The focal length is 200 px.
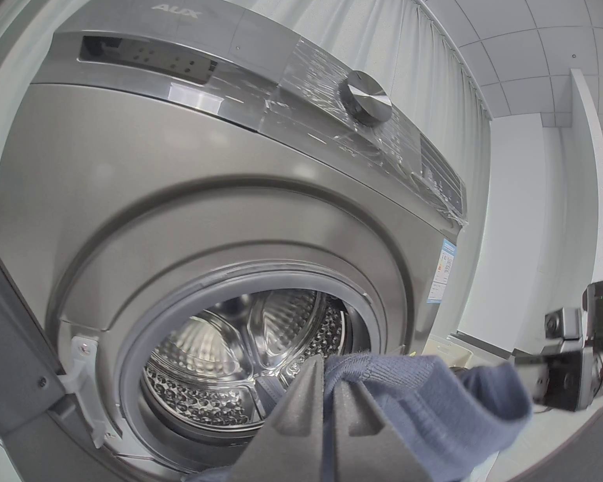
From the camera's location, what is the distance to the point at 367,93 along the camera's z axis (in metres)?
0.16

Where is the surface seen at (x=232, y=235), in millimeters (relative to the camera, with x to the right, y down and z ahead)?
(-53, -5, 154)

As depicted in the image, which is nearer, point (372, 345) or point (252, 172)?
point (252, 172)

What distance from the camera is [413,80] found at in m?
0.95

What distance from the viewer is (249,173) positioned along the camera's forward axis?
143 millimetres

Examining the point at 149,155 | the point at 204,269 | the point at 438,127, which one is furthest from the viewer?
the point at 438,127

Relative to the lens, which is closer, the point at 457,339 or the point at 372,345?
the point at 372,345

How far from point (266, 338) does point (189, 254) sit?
16.77 inches

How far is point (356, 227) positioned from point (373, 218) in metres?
0.02

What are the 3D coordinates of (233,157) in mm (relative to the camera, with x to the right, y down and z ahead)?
(-49, -59, 136)

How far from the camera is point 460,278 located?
5.036ft

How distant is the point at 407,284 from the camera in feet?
0.83

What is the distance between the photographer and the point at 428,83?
1.03m

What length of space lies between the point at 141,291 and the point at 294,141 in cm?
16.1

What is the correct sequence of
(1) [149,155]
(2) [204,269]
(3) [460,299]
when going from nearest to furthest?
1. (1) [149,155]
2. (2) [204,269]
3. (3) [460,299]

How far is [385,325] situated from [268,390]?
340mm

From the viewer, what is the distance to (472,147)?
144.3 cm

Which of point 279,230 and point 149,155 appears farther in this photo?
point 279,230

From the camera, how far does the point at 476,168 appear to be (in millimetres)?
1519

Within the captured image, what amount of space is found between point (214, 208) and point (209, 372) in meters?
0.48

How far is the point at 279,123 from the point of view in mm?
143

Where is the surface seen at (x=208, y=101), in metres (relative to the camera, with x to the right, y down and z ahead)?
(-0.066, -0.097, 0.119)

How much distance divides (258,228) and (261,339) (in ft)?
1.38
